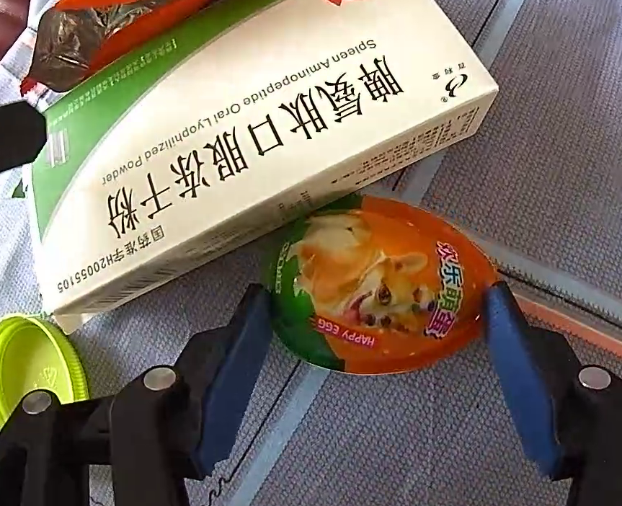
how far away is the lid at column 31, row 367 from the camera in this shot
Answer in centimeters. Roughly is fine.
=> 15 cm
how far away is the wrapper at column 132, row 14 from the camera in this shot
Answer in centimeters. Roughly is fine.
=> 11 cm
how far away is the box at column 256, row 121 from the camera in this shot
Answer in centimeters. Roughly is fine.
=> 11 cm
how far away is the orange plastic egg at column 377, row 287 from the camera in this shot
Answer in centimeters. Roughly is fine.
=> 11 cm
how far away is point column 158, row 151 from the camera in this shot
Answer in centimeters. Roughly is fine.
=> 11 cm
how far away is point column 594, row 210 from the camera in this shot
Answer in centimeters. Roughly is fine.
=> 12 cm
